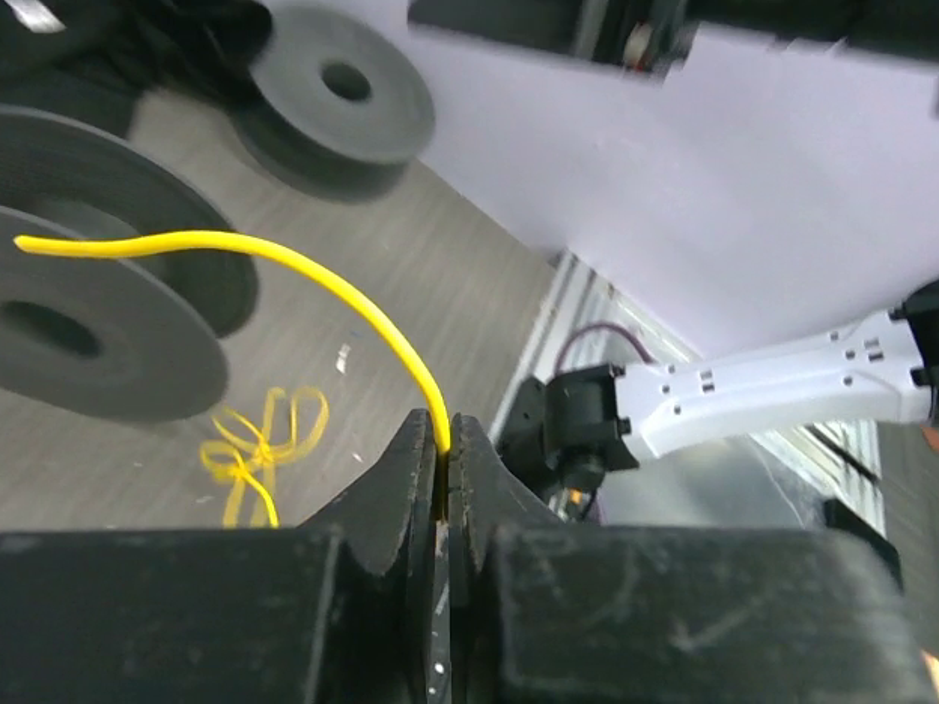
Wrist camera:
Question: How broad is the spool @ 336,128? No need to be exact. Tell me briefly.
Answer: I'd put it at 177 millimetres.

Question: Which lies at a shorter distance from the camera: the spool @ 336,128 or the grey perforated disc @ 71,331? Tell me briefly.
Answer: The grey perforated disc is closer to the camera.

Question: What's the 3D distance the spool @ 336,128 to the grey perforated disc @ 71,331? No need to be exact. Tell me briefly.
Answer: Just about 319 millimetres.

